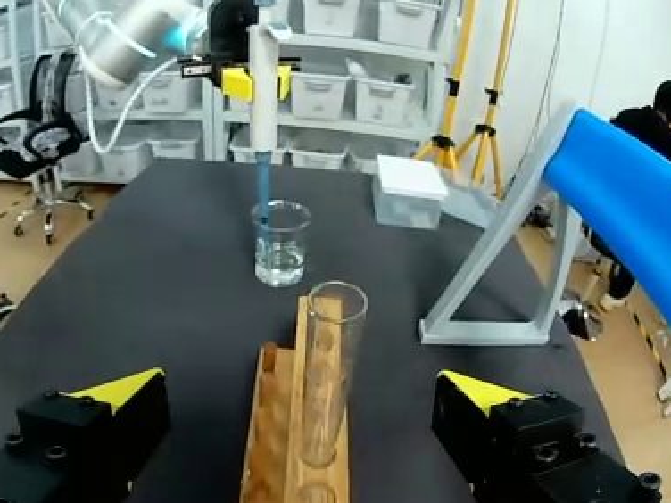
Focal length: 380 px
The surface at [436, 34] is it farther from camera than the surface at [207, 396]?
[a] No
[b] Yes
[b] Yes
The surface at [257, 213] is it farther from camera than the surface at [450, 145]?
[a] No
[b] Yes
[a] No
The surface at [422, 288] is it farther from camera than the surface at [124, 172]?
[a] Yes
[b] No
[b] No
I'd like the distance from the camera to the surface at [263, 272].
[a] 0.154 m
[b] 0.431 m
[c] 0.092 m
[d] 0.257 m
[b] 0.431 m
If I drew a straight line from the surface at [257, 213] to the surface at [124, 172], how long would it be?
[a] 5.585 m
[b] 3.290 m
[c] 1.938 m
[d] 9.482 m
[c] 1.938 m
